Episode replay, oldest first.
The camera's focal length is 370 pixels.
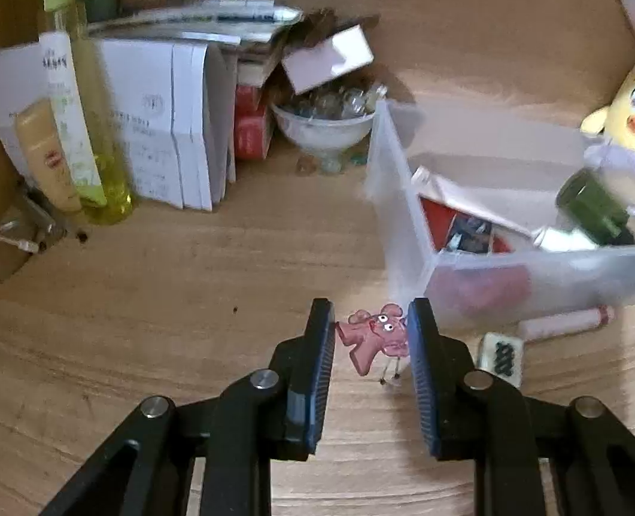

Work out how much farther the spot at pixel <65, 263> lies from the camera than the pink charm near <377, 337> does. About 11 centimeters
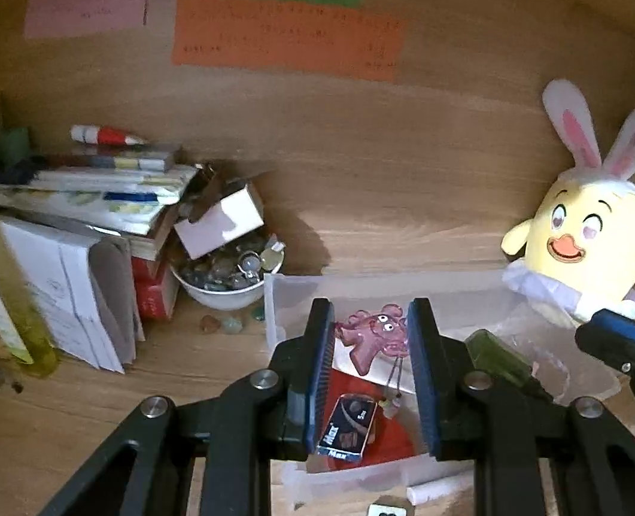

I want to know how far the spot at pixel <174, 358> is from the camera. About 30 centimeters
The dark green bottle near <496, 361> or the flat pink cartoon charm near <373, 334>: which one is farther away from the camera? The dark green bottle
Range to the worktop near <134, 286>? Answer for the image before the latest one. About 23 centimeters
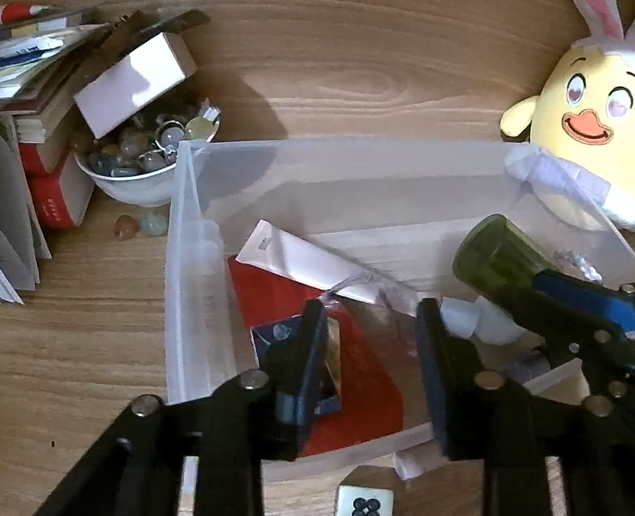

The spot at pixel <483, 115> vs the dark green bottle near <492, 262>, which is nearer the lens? The dark green bottle near <492, 262>
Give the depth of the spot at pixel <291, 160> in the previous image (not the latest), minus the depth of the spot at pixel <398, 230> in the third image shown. 8 centimeters
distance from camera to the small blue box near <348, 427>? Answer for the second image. About 22 centimeters
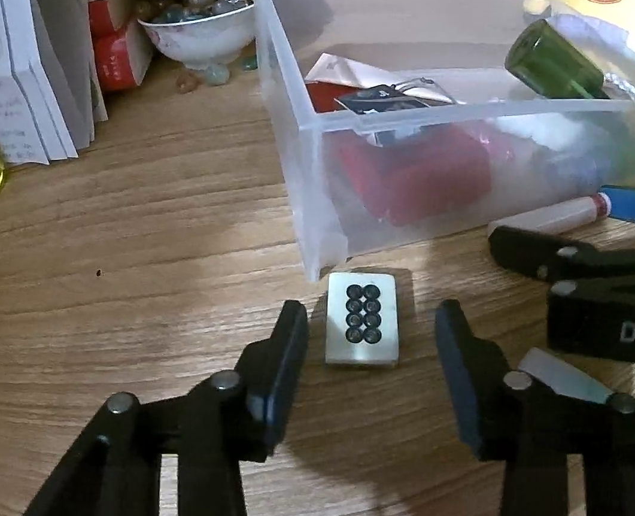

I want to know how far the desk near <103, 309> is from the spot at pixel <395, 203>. About 13 centimeters
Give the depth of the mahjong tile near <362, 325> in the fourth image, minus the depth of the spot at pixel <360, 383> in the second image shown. -15 centimeters
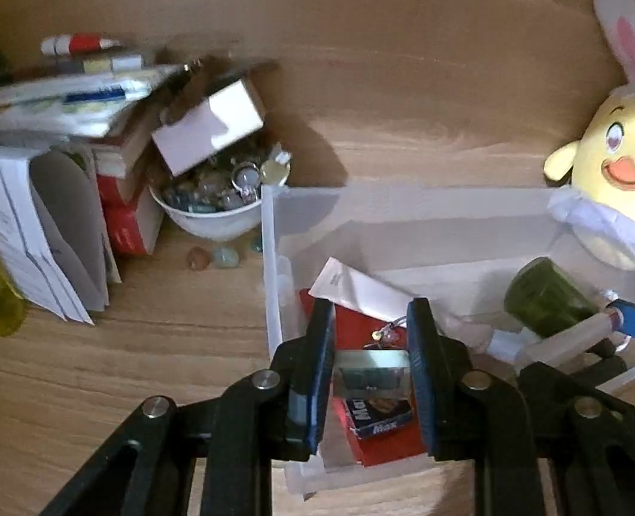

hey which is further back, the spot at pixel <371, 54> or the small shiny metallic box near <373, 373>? The spot at pixel <371, 54>
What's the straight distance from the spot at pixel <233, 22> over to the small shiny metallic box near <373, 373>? About 26 centimeters
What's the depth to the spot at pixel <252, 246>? About 29 centimeters
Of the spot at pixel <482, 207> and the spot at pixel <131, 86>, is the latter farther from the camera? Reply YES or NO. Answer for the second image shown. NO
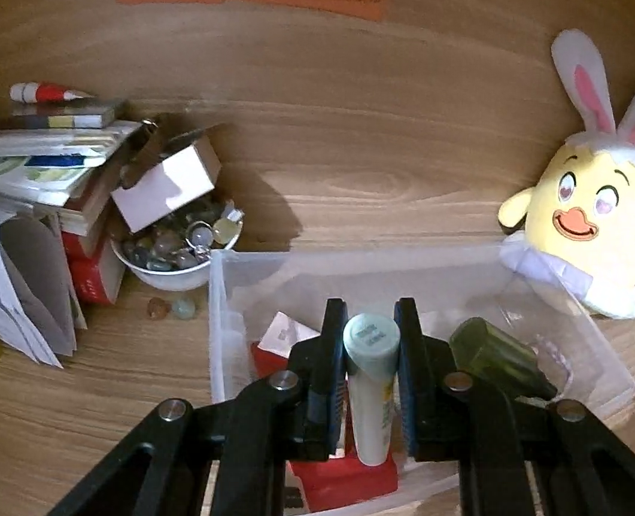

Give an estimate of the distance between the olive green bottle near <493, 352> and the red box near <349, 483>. About 11 centimeters
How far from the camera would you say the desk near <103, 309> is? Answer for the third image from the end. About 14 centimeters
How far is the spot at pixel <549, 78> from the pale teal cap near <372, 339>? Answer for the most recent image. About 33 centimeters
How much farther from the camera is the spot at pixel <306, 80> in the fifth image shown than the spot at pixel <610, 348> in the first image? 7 centimeters
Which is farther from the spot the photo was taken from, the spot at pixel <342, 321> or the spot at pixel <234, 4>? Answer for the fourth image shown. The spot at pixel <234, 4>
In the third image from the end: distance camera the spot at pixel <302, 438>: About 12 centimeters
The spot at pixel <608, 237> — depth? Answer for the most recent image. About 24 centimeters
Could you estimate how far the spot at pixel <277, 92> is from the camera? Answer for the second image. About 31 centimeters
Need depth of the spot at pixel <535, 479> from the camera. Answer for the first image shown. About 4 centimeters
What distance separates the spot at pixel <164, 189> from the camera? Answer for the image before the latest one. About 24 centimeters
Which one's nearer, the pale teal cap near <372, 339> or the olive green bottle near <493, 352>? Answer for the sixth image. The pale teal cap
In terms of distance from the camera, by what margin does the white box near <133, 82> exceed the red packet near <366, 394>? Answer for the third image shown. About 3 centimeters
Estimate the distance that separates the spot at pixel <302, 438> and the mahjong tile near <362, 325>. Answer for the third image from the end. About 5 centimeters
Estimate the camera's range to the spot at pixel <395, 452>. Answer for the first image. About 17 centimeters
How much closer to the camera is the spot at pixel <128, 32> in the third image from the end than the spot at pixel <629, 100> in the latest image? 7 centimeters
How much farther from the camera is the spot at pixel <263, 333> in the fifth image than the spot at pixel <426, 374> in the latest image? 15 centimeters
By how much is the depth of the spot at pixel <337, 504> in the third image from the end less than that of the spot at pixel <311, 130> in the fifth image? 20 centimeters
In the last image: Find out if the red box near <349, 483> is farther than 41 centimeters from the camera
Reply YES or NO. NO
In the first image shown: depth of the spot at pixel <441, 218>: About 27 centimeters
